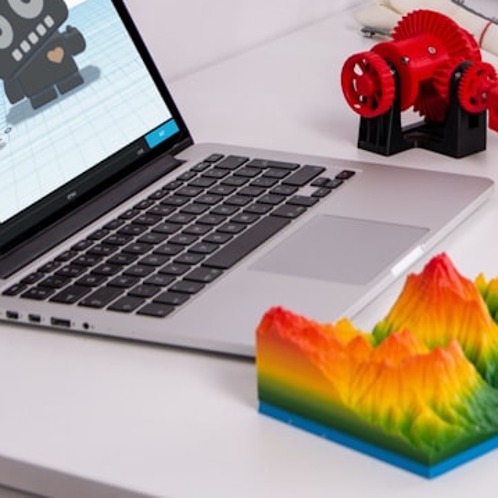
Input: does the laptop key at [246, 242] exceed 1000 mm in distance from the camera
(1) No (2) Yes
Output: (2) Yes
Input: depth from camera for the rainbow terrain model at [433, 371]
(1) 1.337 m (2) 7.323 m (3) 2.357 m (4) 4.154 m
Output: (1) 1.337 m
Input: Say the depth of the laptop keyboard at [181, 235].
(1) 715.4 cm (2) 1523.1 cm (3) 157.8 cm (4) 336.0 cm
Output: (3) 157.8 cm
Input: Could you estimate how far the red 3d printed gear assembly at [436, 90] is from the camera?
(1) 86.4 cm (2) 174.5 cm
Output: (2) 174.5 cm
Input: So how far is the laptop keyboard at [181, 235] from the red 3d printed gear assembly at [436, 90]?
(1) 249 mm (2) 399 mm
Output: (1) 249 mm
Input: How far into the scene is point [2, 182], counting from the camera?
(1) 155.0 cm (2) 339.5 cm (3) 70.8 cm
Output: (1) 155.0 cm
